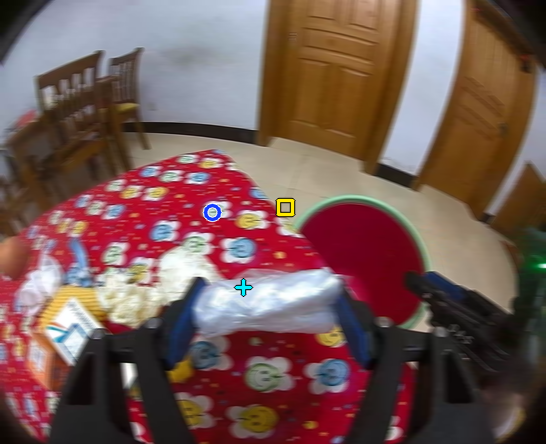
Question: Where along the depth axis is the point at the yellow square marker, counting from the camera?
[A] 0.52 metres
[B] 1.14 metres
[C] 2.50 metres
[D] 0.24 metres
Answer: B

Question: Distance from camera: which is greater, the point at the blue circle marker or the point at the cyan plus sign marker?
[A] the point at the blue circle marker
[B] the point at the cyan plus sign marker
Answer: A

